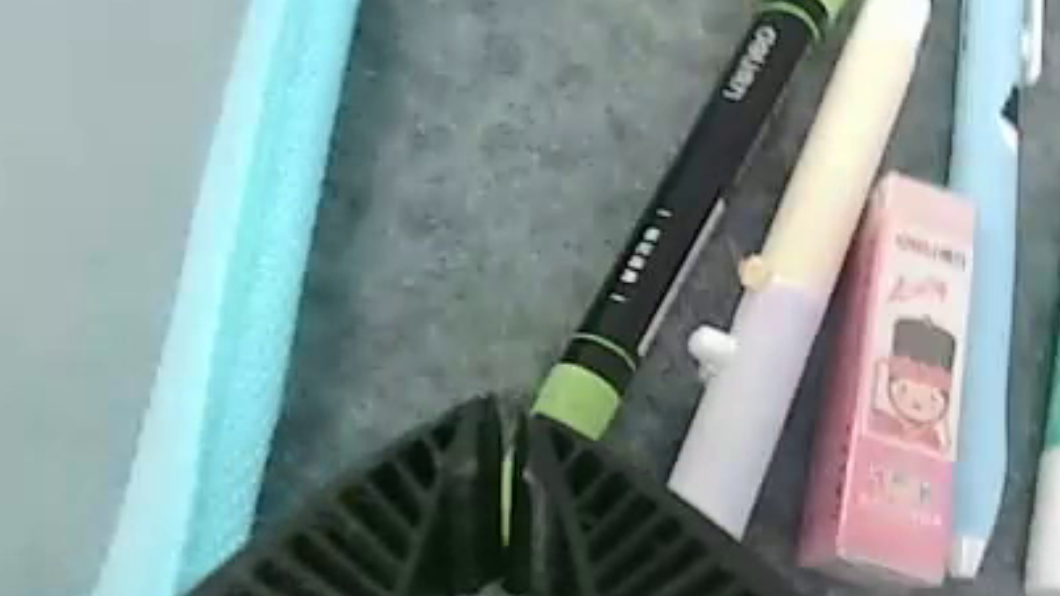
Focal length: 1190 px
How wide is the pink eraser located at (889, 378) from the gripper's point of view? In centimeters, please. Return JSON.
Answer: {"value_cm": 1.8}
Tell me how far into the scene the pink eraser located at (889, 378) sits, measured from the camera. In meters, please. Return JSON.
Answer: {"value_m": 0.171}
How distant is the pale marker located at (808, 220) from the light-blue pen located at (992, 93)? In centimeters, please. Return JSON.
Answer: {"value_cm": 4.7}
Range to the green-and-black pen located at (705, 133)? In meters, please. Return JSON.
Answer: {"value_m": 0.181}
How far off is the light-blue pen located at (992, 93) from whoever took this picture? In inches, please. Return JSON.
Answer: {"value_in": 8.0}
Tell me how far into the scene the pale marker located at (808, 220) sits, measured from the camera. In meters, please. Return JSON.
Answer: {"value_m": 0.182}
